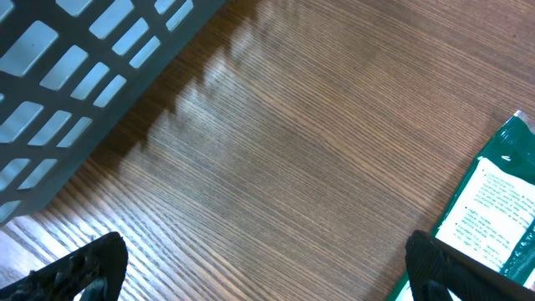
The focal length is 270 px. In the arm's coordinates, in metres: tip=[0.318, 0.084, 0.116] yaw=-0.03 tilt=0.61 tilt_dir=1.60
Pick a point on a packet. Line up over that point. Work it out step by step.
Packet: pixel (486, 225)
Going straight down, the gripper lands at: (273, 216)
Gap right in the image ≈ 0.160 m
Gap up in the image ≈ -0.004 m
Image right, in the arm's axes = (cos(yaw), sin(yaw)) = (cos(-0.03), sin(-0.03)) = (1.000, -0.030)
Image up, in the arm's axes = (-sin(yaw), cos(yaw)) = (0.030, 1.000)
Move = gap right × image right + gap up × image up = 0.160 × (1.000, -0.030) + (-0.004) × (0.030, 1.000) = (0.160, -0.009) m
New position = tip + move = (0.318, 0.084) + (0.160, -0.009) = (0.478, 0.075) m
Length of the move = √(0.160² + (-0.009)²) = 0.160 m
Already lined up (within 0.02 m)? 0.160 ≥ 0.02, so no
